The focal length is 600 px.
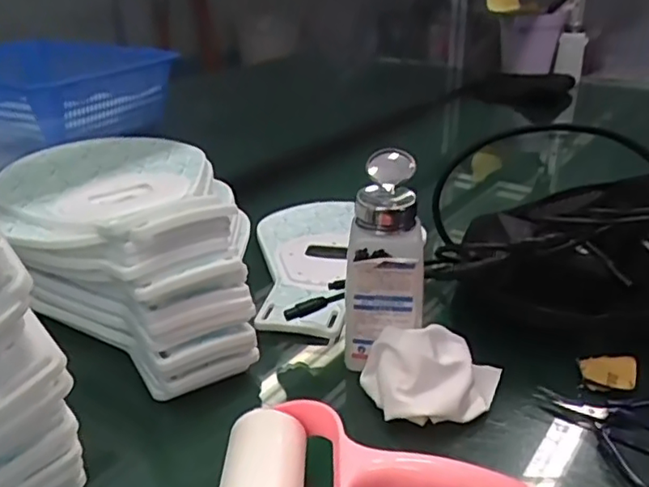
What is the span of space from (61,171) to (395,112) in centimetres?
92.4

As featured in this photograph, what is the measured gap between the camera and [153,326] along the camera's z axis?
37.0 cm

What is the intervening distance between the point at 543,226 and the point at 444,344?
15.0cm

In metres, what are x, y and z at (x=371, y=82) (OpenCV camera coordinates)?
(0.096, -0.328, 1.219)

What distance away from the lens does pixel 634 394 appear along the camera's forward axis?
395 millimetres

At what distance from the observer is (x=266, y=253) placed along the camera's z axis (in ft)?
1.901

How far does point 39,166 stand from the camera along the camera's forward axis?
1.670ft

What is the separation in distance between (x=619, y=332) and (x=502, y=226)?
117mm

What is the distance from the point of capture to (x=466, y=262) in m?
0.441

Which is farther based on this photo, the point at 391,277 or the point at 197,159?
the point at 197,159

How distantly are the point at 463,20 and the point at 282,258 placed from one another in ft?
3.296

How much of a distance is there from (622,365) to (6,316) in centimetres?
38.4

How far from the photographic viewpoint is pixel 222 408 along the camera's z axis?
1.413 ft

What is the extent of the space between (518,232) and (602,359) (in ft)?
0.381

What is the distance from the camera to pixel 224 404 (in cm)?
43.1

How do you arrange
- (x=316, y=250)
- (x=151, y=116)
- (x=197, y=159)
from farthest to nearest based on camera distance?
1. (x=151, y=116)
2. (x=316, y=250)
3. (x=197, y=159)

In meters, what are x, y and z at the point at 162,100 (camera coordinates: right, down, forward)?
(-0.251, -0.221, 0.928)

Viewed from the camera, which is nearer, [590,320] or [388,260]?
[388,260]

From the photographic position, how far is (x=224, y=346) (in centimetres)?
40.3

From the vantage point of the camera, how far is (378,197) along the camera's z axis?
39.0 cm

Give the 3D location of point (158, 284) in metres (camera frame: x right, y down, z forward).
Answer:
(-0.099, 0.024, 0.359)

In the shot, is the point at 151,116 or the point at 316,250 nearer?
the point at 316,250

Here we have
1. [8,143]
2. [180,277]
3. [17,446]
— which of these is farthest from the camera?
[8,143]
